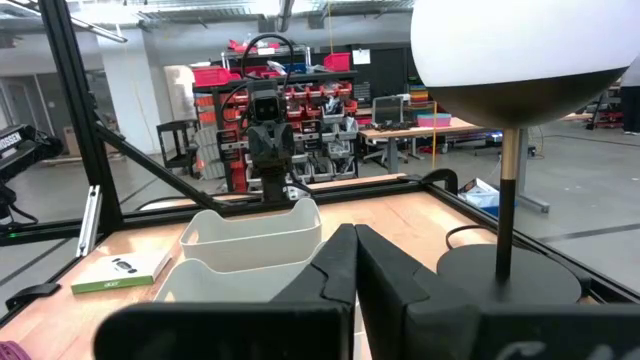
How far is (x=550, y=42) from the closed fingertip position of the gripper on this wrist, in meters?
0.25

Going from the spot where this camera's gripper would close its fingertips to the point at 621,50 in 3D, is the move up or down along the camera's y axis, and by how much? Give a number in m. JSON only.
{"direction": "up", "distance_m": 0.121}

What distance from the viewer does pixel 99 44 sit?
4.51 meters

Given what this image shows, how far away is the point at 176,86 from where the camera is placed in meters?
4.66

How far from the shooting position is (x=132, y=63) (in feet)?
15.07

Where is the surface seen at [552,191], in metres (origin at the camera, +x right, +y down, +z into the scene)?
(2.171, 0.101, 2.986)

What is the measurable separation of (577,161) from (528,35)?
4.59m

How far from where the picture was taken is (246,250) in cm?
42.3

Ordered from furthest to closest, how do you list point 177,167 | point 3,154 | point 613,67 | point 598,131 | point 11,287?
point 598,131 → point 177,167 → point 11,287 → point 3,154 → point 613,67

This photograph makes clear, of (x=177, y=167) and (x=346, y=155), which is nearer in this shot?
(x=346, y=155)

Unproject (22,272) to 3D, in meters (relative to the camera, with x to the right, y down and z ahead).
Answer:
(-2.221, 0.684, 2.373)

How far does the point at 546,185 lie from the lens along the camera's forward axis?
10.312ft

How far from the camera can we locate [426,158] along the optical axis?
157.43 inches

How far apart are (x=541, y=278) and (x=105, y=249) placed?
71.8cm

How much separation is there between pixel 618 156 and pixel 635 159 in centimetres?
19.8

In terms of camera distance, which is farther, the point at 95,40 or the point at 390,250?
the point at 95,40

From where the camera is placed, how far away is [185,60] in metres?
4.71

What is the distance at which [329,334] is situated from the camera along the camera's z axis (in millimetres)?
33

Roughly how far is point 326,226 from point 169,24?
5.11 meters

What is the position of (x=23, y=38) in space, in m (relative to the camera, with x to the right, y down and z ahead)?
(-3.941, -1.885, 4.232)

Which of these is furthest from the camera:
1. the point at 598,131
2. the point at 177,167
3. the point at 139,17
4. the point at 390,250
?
the point at 598,131

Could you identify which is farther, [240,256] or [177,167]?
[177,167]

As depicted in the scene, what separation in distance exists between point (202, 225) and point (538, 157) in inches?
186.02

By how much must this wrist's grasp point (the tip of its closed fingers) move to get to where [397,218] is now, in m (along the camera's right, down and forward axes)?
(0.143, 0.057, 0.536)

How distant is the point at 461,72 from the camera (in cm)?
28.3

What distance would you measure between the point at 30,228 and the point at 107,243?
0.727 feet

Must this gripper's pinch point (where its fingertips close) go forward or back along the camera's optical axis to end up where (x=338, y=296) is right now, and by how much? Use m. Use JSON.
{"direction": "back", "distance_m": 0.050}
